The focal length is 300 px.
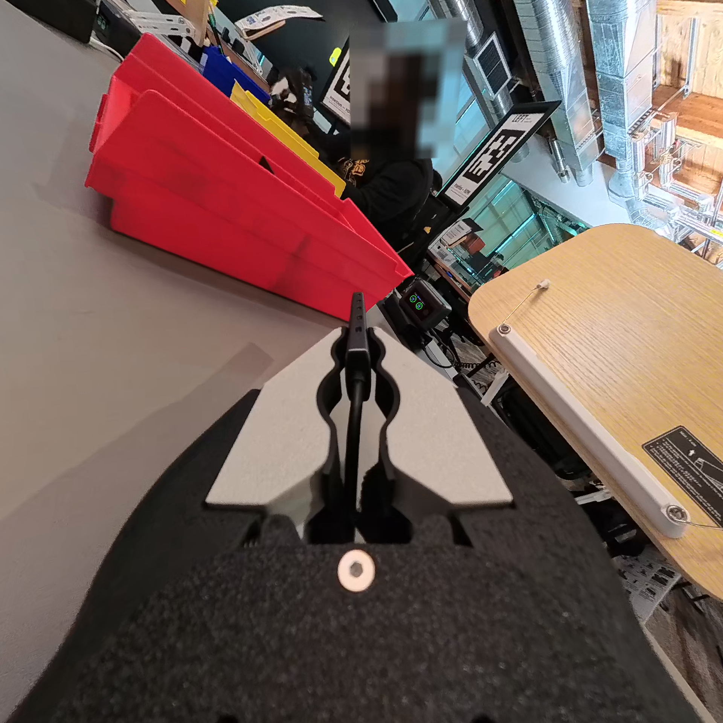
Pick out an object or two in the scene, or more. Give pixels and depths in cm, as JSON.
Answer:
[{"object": "hub", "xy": [358, 313], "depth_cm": 15.1}, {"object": "wooden table", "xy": [586, 352], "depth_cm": 30.7}]

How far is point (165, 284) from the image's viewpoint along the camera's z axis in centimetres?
22.7

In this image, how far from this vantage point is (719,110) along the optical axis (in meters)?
2.944

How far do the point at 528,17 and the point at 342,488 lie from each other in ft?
15.270

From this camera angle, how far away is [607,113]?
127.36 inches

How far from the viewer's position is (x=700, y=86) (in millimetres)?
3010

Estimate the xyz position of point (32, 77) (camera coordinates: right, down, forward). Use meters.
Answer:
(-0.322, -0.278, 0.297)

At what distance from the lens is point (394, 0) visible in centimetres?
390.9

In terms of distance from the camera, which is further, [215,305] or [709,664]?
[709,664]

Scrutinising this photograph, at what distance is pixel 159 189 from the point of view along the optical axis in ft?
0.698

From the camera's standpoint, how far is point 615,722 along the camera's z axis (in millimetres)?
36

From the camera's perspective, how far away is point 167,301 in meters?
0.216

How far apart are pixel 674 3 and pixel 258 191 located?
4199mm

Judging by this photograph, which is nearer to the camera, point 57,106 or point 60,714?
point 60,714

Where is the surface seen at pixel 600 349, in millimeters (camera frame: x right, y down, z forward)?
(241, -12, 305)

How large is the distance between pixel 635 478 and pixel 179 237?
40.2 cm

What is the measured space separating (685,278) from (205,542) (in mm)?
467

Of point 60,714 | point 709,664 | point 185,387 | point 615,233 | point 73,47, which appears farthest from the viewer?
point 709,664
